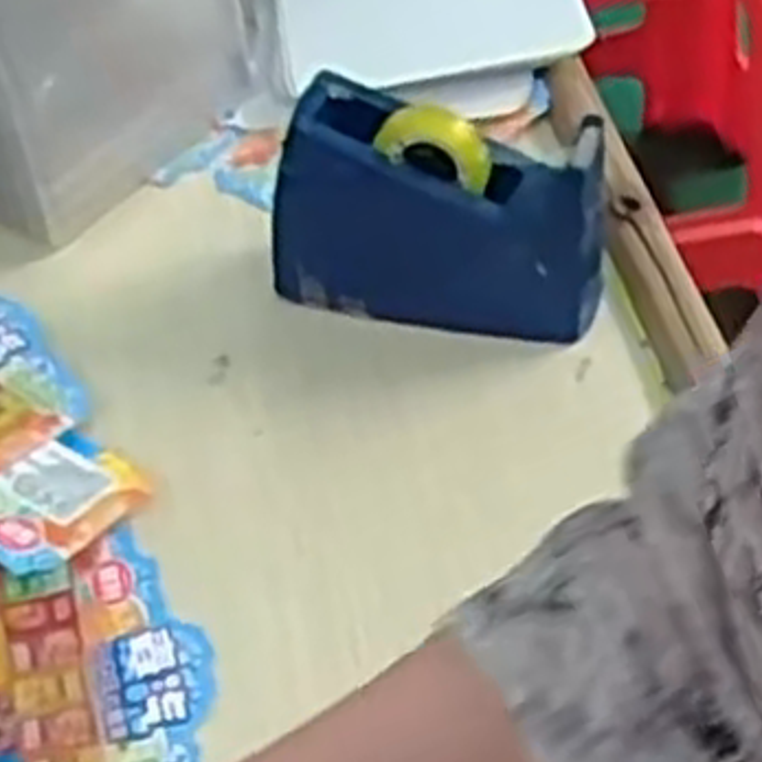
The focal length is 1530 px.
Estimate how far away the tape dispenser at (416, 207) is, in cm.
63.5
